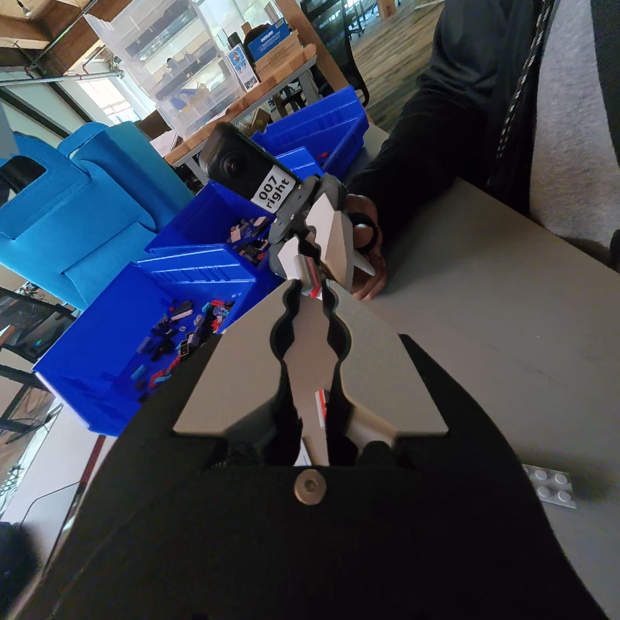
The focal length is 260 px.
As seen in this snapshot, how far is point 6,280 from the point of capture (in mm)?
3306

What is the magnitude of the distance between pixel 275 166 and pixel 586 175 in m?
0.237

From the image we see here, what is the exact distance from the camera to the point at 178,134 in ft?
4.461

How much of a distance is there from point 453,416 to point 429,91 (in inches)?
17.01

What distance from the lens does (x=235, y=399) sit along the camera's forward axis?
7.2cm

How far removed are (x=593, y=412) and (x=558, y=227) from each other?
167 millimetres

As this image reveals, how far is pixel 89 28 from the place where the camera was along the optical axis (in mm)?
4840

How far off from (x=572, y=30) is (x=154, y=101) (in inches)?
65.94

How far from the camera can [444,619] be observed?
1.44 inches

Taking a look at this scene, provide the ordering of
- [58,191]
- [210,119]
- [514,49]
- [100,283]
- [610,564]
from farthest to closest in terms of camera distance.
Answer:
[210,119]
[100,283]
[58,191]
[514,49]
[610,564]

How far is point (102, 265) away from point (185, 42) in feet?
4.398

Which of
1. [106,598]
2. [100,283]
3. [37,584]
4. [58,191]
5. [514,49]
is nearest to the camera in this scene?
[106,598]

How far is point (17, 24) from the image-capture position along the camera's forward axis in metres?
4.253

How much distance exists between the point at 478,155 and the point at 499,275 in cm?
19.2

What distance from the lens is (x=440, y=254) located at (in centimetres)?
28.3

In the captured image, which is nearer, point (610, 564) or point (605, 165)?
point (610, 564)

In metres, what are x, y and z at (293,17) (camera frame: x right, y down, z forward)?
(-0.077, -1.403, 1.256)

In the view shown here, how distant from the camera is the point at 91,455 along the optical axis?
1.192 ft

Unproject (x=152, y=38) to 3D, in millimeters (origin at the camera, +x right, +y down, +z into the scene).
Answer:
(-706, -1224, 1181)

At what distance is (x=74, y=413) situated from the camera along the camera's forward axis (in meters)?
0.249

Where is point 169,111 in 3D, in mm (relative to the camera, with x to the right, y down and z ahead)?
(-708, -1000, 1322)

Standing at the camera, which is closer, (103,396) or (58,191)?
(103,396)

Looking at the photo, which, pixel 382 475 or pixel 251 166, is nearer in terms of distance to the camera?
pixel 382 475
